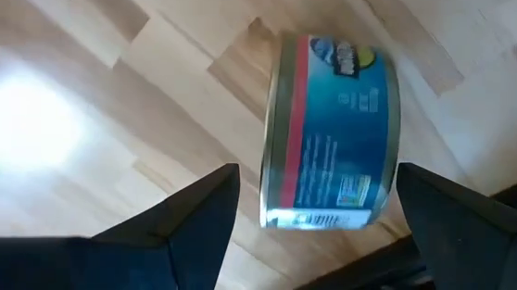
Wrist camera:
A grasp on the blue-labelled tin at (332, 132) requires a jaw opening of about 4.5 centimeters.
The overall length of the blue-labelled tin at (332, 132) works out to 7.2 centimeters.
